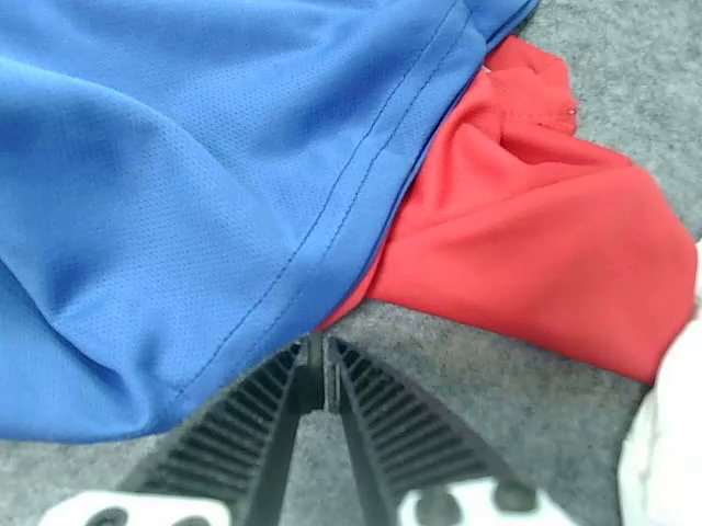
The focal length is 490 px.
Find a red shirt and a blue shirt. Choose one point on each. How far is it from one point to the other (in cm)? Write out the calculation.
Red shirt: at (525, 252), depth ≈ 13.8 cm
Blue shirt: at (197, 164), depth ≈ 13.4 cm
Difference in the image plane ≈ 9.3 cm
Depth difference = 13.8 − 13.4 = 0.4 cm
Distance = √(difference in the image plane² + depth difference²) = √(9.3² + 0.4²) = 9.3 cm
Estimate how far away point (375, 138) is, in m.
0.154
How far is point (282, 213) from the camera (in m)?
0.139
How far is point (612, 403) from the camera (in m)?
0.155
